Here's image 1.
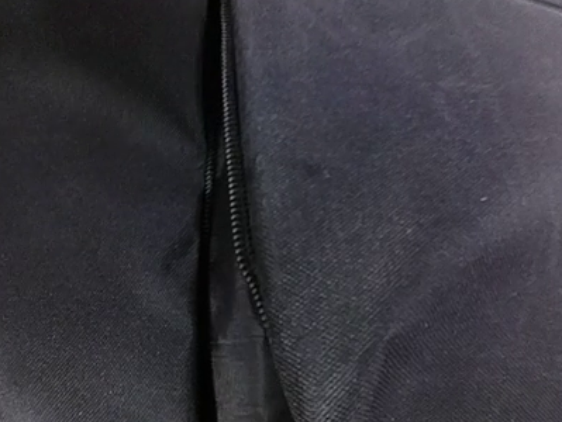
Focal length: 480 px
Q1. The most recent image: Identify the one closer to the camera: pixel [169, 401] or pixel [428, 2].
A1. Pixel [169, 401].

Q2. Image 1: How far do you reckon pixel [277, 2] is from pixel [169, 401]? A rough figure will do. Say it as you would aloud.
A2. One hundred twenty-seven millimetres.

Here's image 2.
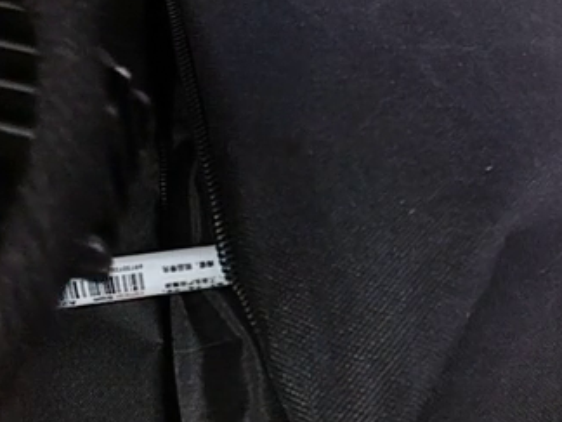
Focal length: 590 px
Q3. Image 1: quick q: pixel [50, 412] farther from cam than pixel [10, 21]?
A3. No.

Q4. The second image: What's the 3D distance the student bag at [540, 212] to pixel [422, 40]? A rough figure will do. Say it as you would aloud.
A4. Fifty-one millimetres.

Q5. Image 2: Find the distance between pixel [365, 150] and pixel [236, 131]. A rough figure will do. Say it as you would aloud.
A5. Twenty-six millimetres.

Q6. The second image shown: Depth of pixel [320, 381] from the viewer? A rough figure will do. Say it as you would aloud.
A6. Eighty-eight millimetres.

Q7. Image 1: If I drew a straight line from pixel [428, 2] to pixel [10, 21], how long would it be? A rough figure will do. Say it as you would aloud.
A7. One hundred fifty-one millimetres.

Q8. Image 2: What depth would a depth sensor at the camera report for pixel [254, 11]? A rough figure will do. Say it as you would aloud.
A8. One hundred thirty-two millimetres.

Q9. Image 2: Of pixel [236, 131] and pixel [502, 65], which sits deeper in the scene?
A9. Pixel [502, 65].

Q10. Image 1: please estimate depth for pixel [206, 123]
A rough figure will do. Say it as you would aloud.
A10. One hundred forty-four millimetres.

